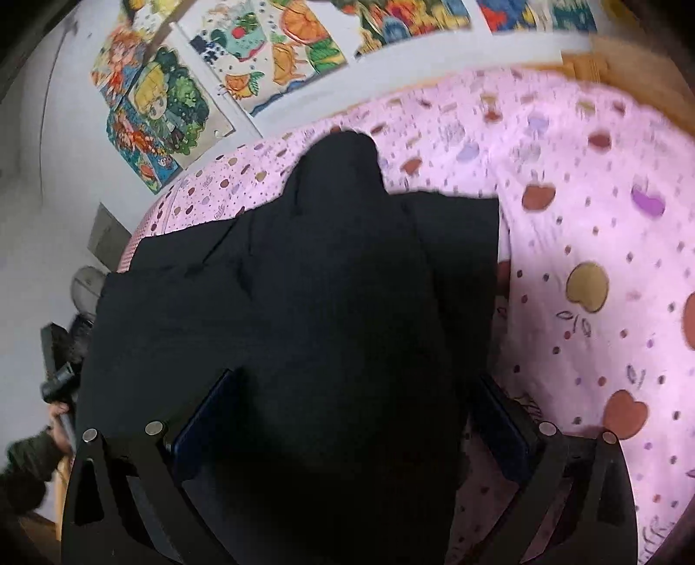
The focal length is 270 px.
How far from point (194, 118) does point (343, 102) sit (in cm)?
38.4

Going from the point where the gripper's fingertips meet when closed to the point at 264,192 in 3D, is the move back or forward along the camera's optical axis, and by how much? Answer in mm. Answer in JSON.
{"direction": "forward", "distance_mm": 162}

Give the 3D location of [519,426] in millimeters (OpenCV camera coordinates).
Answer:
(52, 41, 63)

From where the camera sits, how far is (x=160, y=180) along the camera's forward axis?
0.672 meters

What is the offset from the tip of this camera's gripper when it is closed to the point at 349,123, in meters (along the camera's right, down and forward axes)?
(0.000, -0.242, 0.150)

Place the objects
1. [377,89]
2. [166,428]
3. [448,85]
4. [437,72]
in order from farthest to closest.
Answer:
[377,89] → [437,72] → [448,85] → [166,428]

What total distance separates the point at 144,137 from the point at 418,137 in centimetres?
83.2

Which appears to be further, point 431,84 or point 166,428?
point 431,84

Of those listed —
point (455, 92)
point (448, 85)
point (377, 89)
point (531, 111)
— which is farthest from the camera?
point (377, 89)

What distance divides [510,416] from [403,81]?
0.524 metres

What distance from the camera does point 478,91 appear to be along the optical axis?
0.171 m

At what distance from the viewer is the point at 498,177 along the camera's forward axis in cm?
10.5

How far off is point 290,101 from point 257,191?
30.8 cm

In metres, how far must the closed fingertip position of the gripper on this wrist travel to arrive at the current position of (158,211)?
0.488

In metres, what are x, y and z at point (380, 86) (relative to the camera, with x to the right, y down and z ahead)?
(0.058, -0.384, 0.389)

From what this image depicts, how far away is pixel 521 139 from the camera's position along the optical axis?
0.108 m

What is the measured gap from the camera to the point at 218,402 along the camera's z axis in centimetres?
8.9

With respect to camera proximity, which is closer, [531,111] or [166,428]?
[166,428]

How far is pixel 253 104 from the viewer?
45.5 cm

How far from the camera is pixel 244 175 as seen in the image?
335 millimetres

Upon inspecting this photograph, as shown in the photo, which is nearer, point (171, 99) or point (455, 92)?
point (455, 92)

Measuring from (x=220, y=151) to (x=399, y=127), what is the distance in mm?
559

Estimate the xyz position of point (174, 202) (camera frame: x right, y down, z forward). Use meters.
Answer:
(-0.314, -0.165, 0.390)

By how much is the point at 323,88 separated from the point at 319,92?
1.2 cm

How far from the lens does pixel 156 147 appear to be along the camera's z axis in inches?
22.24

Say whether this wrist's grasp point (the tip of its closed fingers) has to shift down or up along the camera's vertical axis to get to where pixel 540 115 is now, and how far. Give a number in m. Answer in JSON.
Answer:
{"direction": "up", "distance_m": 0.149}

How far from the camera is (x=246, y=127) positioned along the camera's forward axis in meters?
0.506
